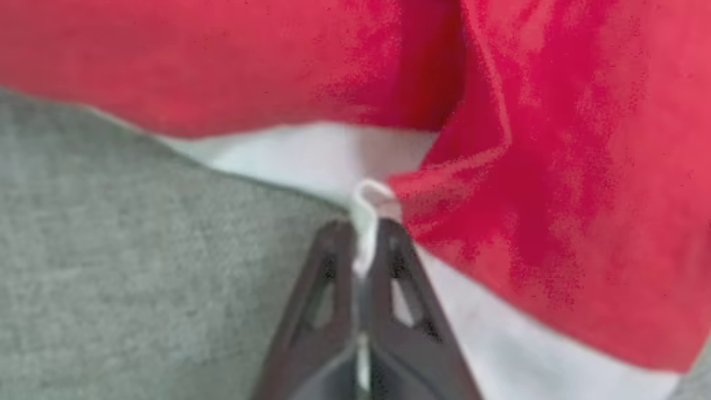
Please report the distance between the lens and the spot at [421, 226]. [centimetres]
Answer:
~10.1 cm.
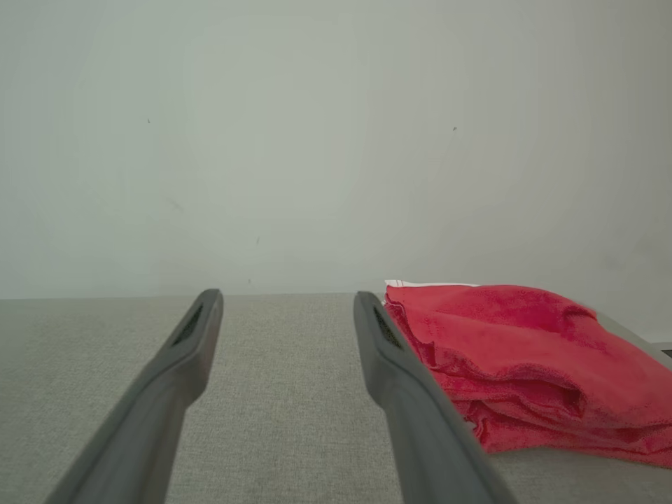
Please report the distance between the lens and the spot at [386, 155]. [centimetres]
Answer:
~62.6 cm.
